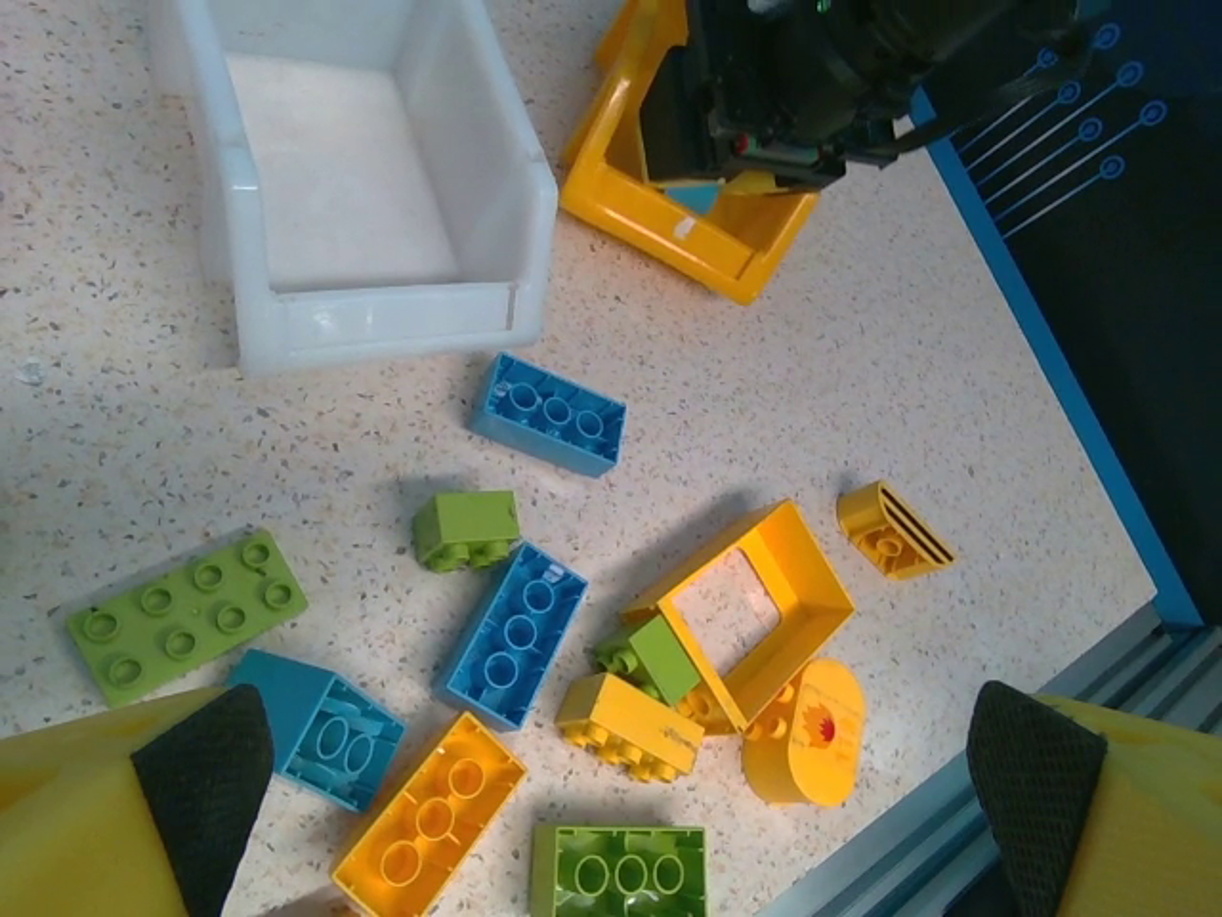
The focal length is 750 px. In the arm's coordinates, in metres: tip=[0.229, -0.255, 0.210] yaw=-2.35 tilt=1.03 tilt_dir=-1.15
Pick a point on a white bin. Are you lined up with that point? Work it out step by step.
White bin: pixel (365, 306)
Spot straight below the gripper: (331, 779)
Error right in the picture ≈ -0.019 m, after correcting for the viewing angle (in raw pixels, the point is right of the landing spot)
Error up in the picture ≈ 0.159 m
Picture right, in the arm's axes = (cos(yaw), sin(yaw)) = (cos(-2.35), sin(-2.35)) = (-0.703, -0.711)
Picture up, in the arm's axes = (-sin(yaw), cos(yaw)) = (0.711, -0.703)
Move = error right × picture right + error up × picture up = -0.019 × (-0.703, -0.711) + 0.159 × (0.711, -0.703) = (0.126, -0.098) m
Target = tip + move = (0.229, -0.255) + (0.126, -0.098) = (0.355, -0.353) m
Distance to move = √(0.126² + (-0.098)²) = 0.160 m
Lined up (within 0.02 m)? 0.160 ≥ 0.02, so no
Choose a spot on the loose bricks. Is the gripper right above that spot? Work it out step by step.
Loose bricks: pixel (512, 635)
Spot straight below the gripper: (331, 779)
Error right in the picture ≈ 0.060 m
Error up in the picture ≈ 0.053 m
Picture right, in the arm's axes = (cos(yaw), sin(yaw)) = (cos(-2.35), sin(-2.35)) = (-0.703, -0.711)
Picture up, in the arm's axes = (-sin(yaw), cos(yaw)) = (0.711, -0.703)
Move = error right × picture right + error up × picture up = 0.060 × (-0.703, -0.711) + 0.053 × (0.711, -0.703) = (-0.004, -0.080) m
Target = tip + move = (0.229, -0.255) + (-0.004, -0.080) = (0.225, -0.335) m
Distance to move = √((-0.004)² + (-0.080)²) = 0.080 m
Lined up (within 0.02 m)? 0.080 ≥ 0.02, so no
